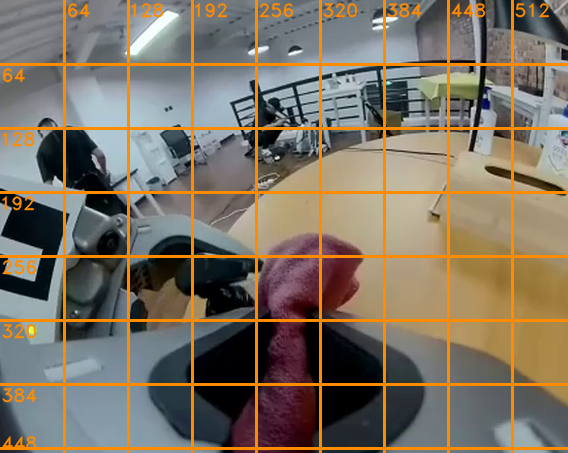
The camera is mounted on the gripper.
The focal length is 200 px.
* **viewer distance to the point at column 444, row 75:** 1.4 m
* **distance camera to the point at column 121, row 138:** 2.8 m
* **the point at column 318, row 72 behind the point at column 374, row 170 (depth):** 3.6 m
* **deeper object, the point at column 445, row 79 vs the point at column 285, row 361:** the point at column 445, row 79
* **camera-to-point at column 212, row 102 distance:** 4.1 m
